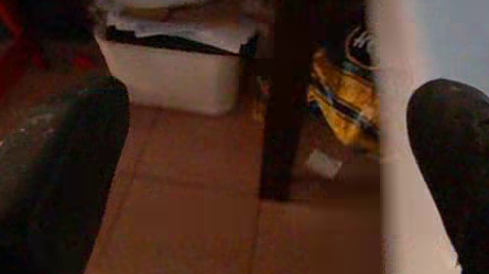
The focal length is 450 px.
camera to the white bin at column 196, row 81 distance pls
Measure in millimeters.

928mm

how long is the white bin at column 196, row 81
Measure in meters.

0.275m

